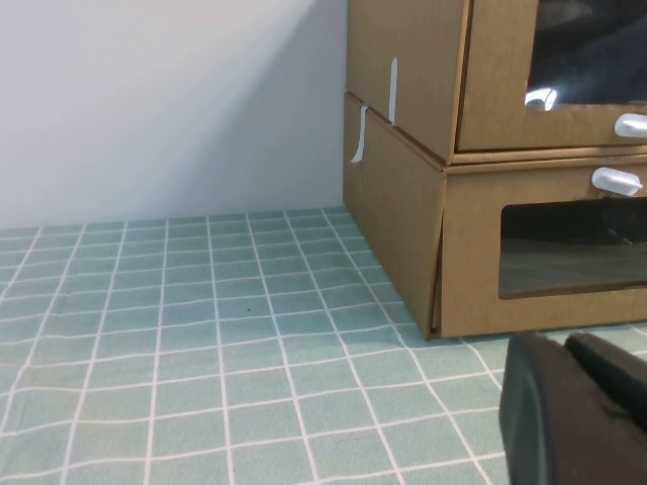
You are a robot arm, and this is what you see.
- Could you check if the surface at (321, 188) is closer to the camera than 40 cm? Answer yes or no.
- No.
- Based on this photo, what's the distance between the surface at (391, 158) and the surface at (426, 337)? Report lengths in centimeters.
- 17.4 cm.
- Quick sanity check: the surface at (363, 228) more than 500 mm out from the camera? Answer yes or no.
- Yes.
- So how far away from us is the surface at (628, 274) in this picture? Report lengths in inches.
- 20.4 in.
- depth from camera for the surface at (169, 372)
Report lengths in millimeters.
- 467 mm.
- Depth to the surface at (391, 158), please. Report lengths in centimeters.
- 57.2 cm.
